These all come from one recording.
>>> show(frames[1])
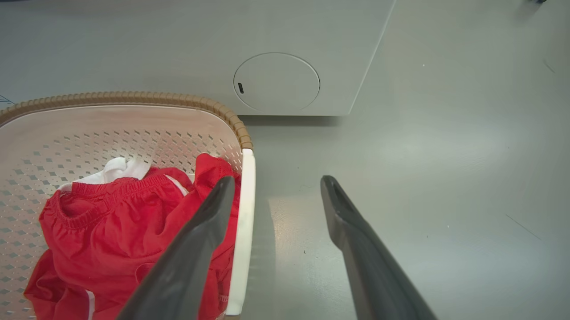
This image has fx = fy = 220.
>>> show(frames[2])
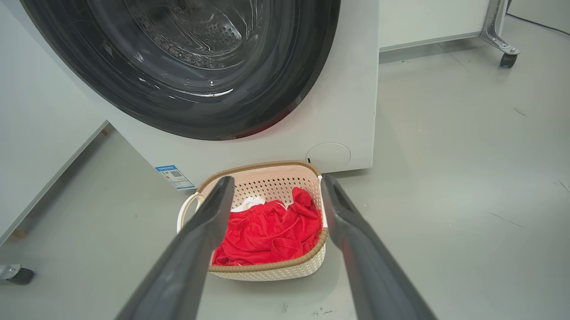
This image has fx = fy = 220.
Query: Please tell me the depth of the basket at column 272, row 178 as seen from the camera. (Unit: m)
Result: about 0.523 meters
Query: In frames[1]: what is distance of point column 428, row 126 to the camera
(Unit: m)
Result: about 0.366 meters
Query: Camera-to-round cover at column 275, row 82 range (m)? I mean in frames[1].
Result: about 0.263 meters
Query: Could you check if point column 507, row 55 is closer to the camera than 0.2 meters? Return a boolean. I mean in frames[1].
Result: false
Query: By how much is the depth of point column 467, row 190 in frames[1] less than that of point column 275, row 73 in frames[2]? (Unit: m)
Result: 0.064 meters
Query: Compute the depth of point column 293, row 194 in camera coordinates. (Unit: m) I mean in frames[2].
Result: about 0.508 meters
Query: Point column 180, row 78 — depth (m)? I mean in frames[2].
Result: about 0.444 meters
